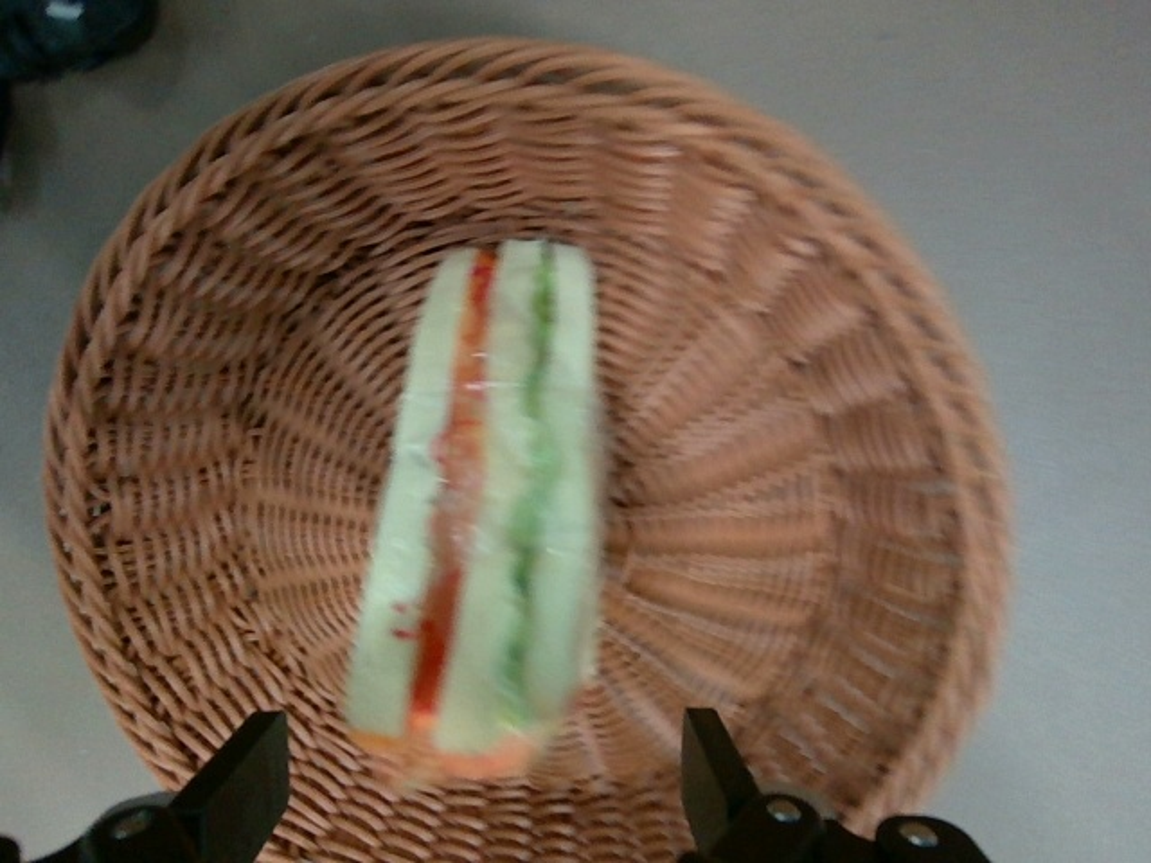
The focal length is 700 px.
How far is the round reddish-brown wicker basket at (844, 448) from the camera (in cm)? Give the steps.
Physical span: about 26.9 cm
Opposite edges: (45, 450), (999, 450)
Span in the image = 999 - 45 = 954 px
Depth = focal length * physical span / span in the image = 700 * 26.9 / 954 = 19.7 cm
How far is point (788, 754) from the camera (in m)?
0.23
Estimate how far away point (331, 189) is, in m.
0.20
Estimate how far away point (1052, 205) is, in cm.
21.9
